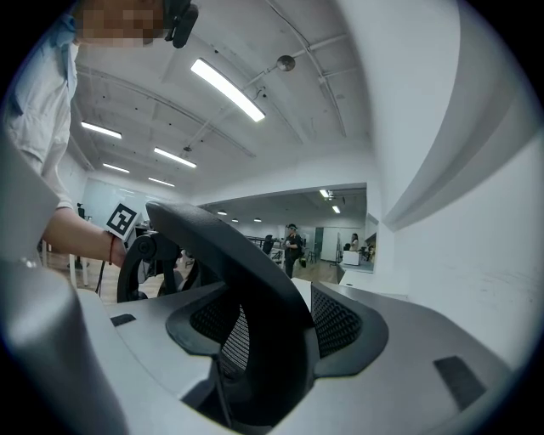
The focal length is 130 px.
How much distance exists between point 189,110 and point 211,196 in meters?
3.116

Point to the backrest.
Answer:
(212,245)

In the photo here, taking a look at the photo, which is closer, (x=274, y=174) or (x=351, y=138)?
(x=351, y=138)

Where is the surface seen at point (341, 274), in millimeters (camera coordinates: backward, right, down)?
(-1643, 1003, 824)

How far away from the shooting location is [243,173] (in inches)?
142.32

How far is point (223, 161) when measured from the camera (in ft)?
13.228

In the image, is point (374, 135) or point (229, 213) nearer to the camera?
point (374, 135)

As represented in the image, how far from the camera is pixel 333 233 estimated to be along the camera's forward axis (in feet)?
16.949

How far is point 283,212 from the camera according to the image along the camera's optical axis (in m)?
5.426

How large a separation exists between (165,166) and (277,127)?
5403 millimetres

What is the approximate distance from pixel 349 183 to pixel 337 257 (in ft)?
13.163

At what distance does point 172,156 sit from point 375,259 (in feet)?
15.439

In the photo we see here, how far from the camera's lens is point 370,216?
158.4 centimetres

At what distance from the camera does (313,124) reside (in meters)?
2.045

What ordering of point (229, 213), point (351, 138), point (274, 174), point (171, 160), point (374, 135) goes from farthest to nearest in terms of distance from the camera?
point (229, 213) > point (171, 160) > point (274, 174) > point (351, 138) > point (374, 135)

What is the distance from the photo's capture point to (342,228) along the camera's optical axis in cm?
503.1

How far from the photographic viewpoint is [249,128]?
2.435m

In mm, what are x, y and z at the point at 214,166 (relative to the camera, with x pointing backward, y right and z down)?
(-4486, -2200, -1964)
